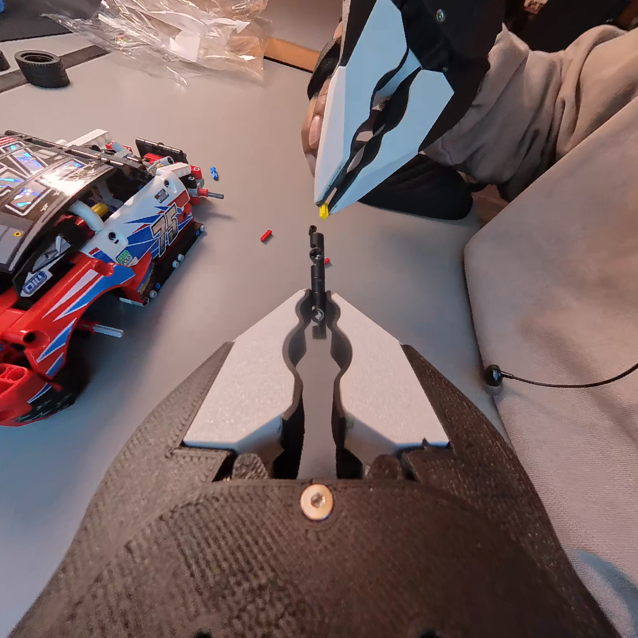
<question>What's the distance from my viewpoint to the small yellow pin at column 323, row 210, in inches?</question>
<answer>Approximately 5.9 in.</answer>
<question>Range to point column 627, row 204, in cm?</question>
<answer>Point column 627, row 204 sits about 17.5 cm away.</answer>
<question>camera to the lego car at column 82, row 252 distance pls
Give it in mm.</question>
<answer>It's about 151 mm away.</answer>
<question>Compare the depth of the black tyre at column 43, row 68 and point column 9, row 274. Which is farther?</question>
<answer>That would be the black tyre at column 43, row 68.</answer>
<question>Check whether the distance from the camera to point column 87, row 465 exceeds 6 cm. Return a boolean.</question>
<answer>true</answer>
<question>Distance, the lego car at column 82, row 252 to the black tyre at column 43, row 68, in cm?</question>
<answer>Close to 35.7 cm.</answer>
